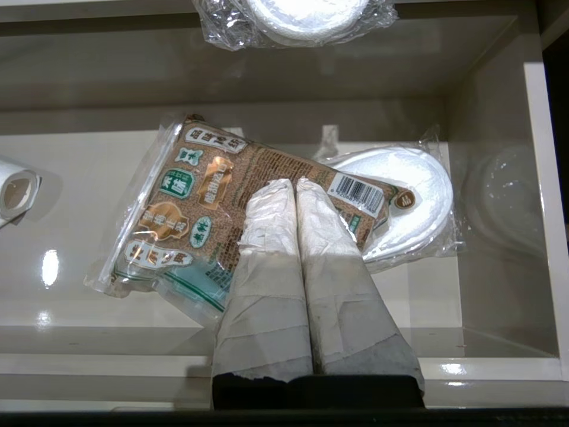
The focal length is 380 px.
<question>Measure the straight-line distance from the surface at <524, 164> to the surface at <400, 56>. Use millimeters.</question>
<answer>144</answer>
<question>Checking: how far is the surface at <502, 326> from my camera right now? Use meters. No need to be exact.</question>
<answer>0.37</answer>
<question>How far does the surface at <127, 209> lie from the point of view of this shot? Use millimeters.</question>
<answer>439</answer>
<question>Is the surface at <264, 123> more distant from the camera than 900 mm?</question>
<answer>no</answer>
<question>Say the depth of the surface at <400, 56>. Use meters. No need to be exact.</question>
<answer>0.37</answer>
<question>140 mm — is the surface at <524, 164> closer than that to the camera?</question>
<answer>no</answer>
